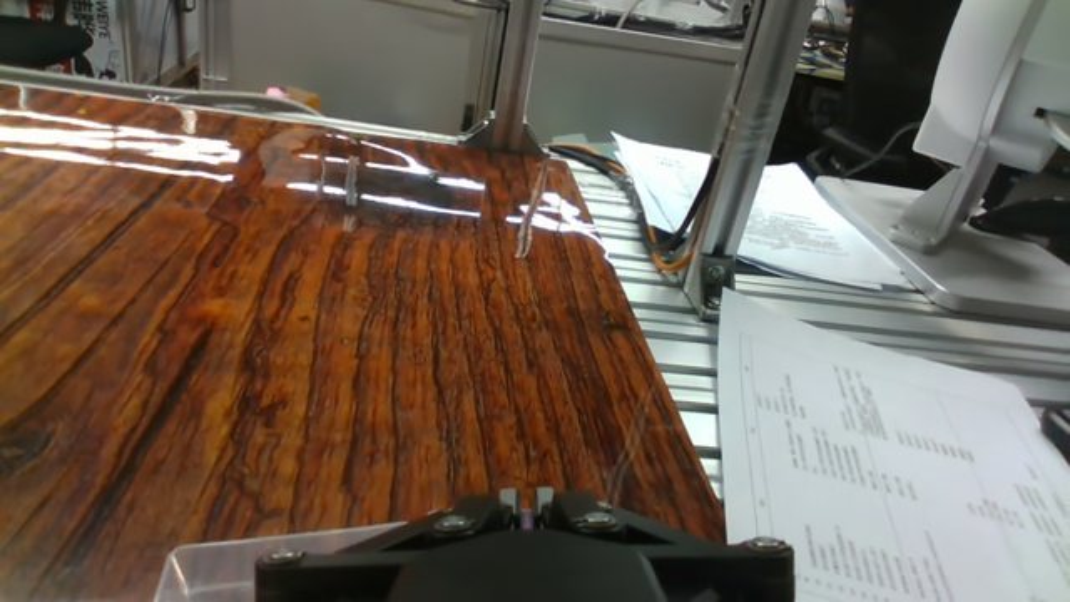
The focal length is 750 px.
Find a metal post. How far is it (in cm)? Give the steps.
Position in the image: (744, 153)
Endpoints: (722, 147), (765, 160)
Apparent size = sqrt((765 - 722)**2 + (160 - 147)**2) = 45 px
Physical size ~ 3.1 cm
Depth = focal length * physical size / apparent size = 750 * 3.1 / 45 = 51.7 cm
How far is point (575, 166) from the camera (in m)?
0.79
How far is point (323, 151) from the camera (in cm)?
69.5
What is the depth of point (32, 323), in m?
0.40
